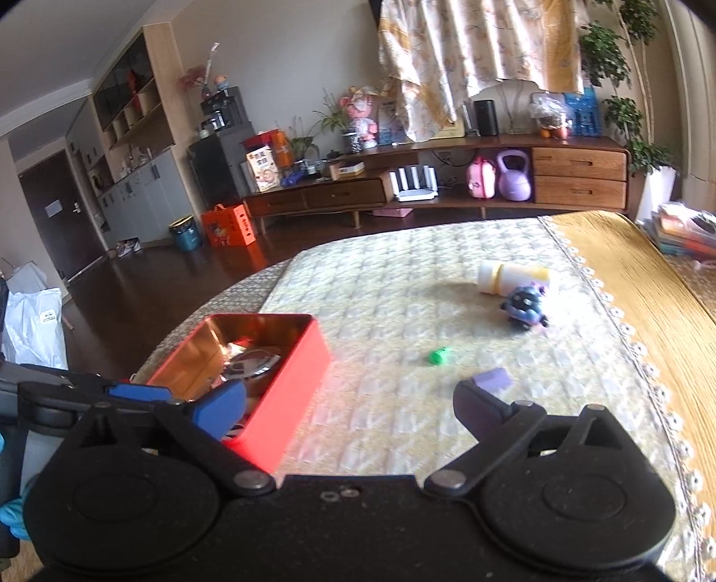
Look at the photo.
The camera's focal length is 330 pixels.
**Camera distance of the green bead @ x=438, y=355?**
0.34 metres

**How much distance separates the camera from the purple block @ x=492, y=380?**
0.29 metres

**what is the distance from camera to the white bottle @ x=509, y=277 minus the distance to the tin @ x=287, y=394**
0.07 metres

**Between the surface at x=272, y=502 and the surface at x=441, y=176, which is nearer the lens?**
the surface at x=272, y=502

